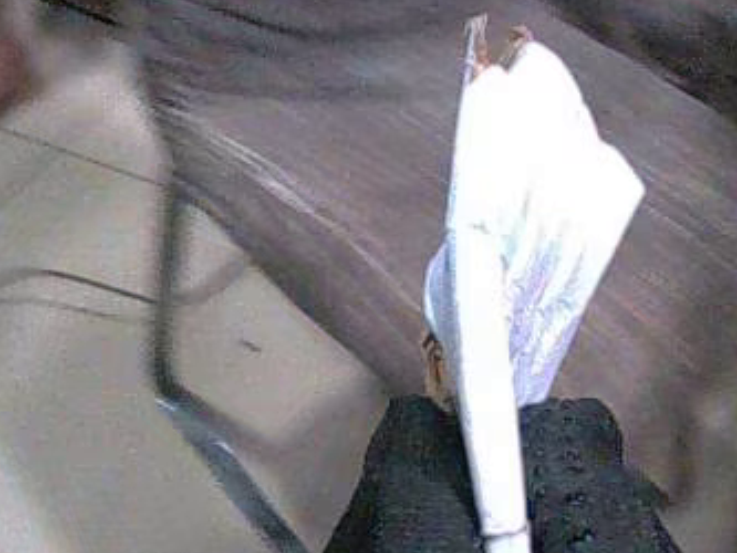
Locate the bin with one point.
I don't see any bin in this image.
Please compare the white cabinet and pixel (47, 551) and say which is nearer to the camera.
I can't see the white cabinet here.
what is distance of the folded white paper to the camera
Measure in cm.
9.9 cm
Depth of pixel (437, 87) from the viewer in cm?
71.8 cm
